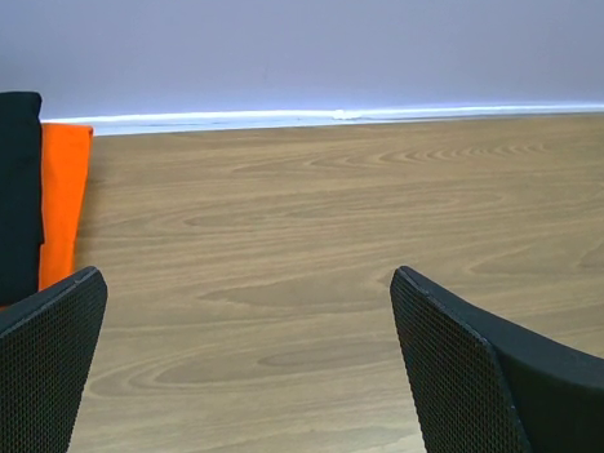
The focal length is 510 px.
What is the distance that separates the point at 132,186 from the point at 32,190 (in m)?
0.128

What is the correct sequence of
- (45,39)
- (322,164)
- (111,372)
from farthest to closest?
(322,164), (45,39), (111,372)

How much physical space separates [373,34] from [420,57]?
7.9cm

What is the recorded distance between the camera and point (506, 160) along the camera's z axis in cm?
68.3

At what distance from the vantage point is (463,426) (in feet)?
0.330

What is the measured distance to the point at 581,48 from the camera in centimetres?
69.5

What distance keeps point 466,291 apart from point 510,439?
49.3 centimetres

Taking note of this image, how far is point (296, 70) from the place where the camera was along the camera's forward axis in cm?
62.7

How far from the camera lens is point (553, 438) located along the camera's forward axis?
7.0 cm

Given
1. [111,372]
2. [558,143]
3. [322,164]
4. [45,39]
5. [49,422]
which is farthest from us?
[558,143]

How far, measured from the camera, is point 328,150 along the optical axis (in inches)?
25.37

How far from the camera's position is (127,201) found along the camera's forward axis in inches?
21.75

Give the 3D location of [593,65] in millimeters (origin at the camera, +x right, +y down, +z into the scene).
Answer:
(407, -227, 727)

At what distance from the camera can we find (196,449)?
420mm

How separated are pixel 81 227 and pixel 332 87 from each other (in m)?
0.357

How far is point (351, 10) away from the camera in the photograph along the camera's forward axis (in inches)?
22.65

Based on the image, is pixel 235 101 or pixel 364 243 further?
pixel 235 101

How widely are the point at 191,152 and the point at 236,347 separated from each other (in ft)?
0.833

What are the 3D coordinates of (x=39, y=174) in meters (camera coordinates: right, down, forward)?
(-0.252, -0.050, 0.466)

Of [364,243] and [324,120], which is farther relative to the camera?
[324,120]

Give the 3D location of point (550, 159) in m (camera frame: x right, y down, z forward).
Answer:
(0.333, -0.091, 0.698)

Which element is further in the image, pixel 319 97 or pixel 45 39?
pixel 319 97

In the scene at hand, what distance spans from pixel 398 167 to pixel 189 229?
0.902 feet
